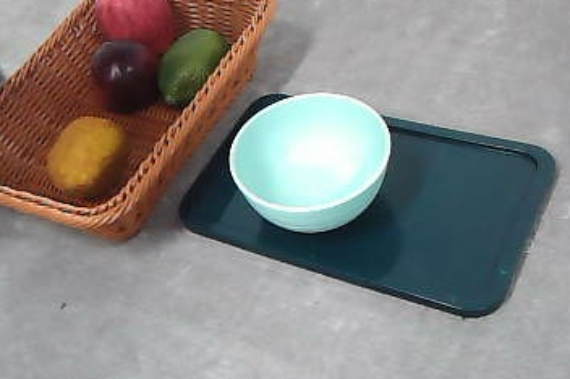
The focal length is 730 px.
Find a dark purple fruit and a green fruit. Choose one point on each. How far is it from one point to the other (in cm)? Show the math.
Dark purple fruit: at (127, 70), depth ≈ 63.1 cm
Green fruit: at (193, 67), depth ≈ 62.5 cm
Offset in the image plane ≈ 5.8 cm
Depth offset = 63.1 − 62.5 = 0.6 cm
Straight-line distance = √(offset in the image plane² + depth offset²) = √(5.8² + 0.6²) = 5.8 cm
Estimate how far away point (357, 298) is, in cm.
52.3
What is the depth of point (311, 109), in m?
0.575
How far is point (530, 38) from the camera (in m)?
0.655
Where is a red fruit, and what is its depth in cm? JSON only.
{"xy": [133, 12], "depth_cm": 66.1}
